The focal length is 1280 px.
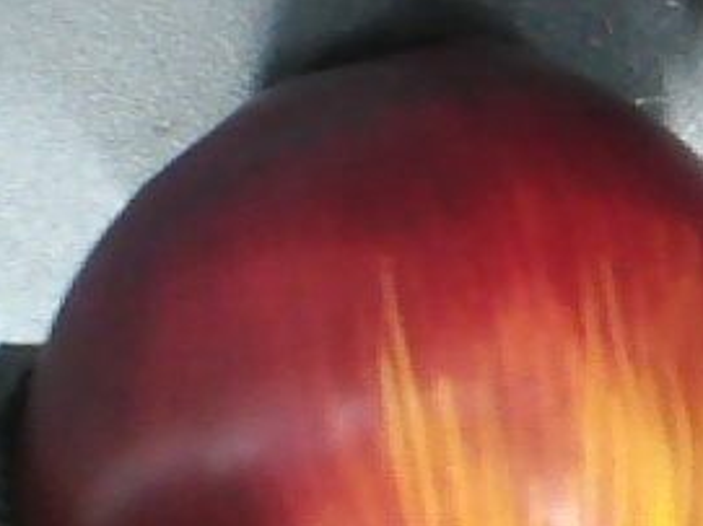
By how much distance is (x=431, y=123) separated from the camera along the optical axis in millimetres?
99

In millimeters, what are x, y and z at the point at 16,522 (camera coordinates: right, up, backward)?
(-26, -20, -105)

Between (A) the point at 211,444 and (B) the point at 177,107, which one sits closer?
(A) the point at 211,444

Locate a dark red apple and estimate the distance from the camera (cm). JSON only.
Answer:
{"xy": [442, 428], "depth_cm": 8.4}

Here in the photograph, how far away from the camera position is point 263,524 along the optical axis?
0.086m

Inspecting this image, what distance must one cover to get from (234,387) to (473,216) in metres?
0.020

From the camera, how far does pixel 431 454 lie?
0.084 meters

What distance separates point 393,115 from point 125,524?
36 millimetres

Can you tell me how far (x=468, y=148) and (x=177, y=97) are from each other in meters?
0.058

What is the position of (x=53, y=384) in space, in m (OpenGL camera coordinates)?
(-0.023, -0.009, -0.102)

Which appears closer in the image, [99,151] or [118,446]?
[118,446]

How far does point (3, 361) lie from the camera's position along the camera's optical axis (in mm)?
115

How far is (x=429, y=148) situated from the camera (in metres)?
0.096

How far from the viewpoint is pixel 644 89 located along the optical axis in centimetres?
14.1

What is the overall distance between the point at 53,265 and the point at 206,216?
7.0 centimetres

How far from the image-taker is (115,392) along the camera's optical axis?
3.71 inches

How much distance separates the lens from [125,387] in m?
0.094
